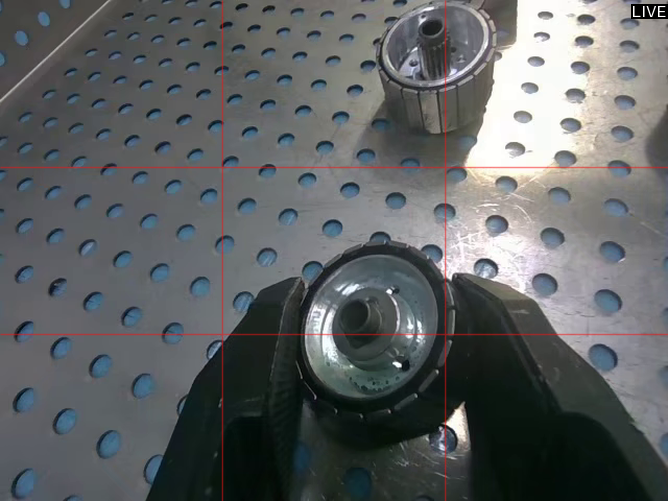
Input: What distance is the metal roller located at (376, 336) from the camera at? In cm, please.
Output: 9.4 cm
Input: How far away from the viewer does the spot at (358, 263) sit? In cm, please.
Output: 11.8 cm
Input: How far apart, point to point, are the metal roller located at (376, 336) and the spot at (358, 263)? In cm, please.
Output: 2.9 cm
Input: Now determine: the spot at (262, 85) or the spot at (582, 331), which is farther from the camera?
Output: the spot at (262, 85)
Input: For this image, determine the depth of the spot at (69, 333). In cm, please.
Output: 12.8 cm
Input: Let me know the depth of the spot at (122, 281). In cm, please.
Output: 13.5 cm
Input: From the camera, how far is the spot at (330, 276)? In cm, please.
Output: 11.8 cm
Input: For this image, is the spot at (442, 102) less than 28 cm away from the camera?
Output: yes
